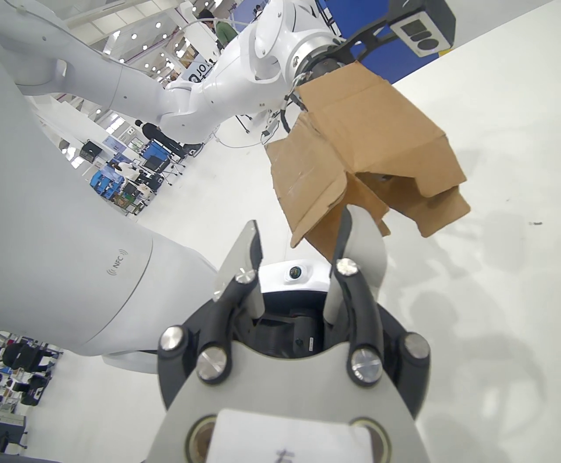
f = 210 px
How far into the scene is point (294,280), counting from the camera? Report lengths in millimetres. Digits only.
742
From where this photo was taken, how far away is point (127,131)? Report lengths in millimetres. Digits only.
4632
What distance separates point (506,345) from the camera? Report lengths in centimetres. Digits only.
18.9
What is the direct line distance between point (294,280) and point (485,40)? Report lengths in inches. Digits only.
31.3
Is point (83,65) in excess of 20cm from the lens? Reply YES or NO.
YES
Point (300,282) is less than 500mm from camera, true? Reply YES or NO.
NO
